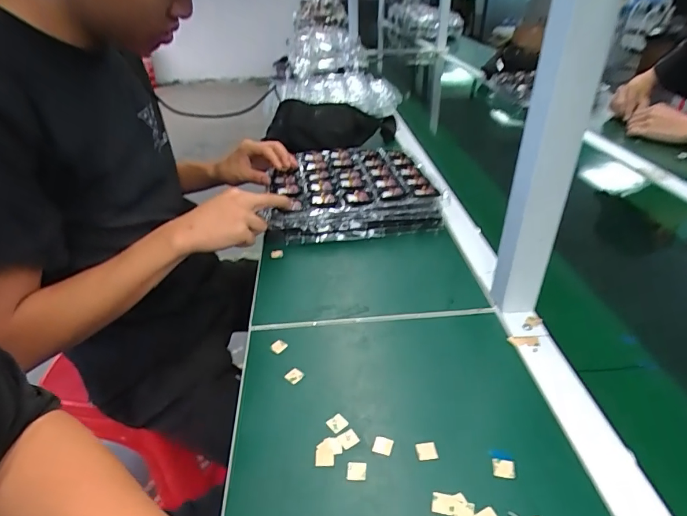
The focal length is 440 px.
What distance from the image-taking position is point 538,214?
0.460 meters

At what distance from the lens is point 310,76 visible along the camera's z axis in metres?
1.341

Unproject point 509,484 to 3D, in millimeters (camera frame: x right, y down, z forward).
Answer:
(135, 184, 353)

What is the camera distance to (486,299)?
540mm

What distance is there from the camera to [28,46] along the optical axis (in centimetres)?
48.6

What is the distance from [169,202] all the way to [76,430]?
466mm

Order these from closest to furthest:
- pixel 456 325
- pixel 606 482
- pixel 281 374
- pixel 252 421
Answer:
pixel 606 482
pixel 252 421
pixel 281 374
pixel 456 325

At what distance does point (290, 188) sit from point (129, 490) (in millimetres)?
498

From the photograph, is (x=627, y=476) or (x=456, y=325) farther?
(x=456, y=325)

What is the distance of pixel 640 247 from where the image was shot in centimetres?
135.7

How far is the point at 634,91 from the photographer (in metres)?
1.129

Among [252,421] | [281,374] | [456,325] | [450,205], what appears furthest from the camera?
[450,205]

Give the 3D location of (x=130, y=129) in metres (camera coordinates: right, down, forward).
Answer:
(-0.308, -0.186, 0.631)

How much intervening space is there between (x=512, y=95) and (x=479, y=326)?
1.082m

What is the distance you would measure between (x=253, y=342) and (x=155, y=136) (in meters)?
0.425

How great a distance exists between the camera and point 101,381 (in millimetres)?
697

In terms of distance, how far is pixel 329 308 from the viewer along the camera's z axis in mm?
545

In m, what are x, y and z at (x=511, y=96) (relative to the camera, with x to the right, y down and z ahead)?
(0.525, -0.503, 1.361)

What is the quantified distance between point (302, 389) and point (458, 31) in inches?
91.37

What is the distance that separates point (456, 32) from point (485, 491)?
7.841ft

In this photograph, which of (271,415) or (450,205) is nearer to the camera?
(271,415)

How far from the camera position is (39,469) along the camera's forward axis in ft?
0.958

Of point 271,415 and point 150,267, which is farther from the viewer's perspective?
point 150,267
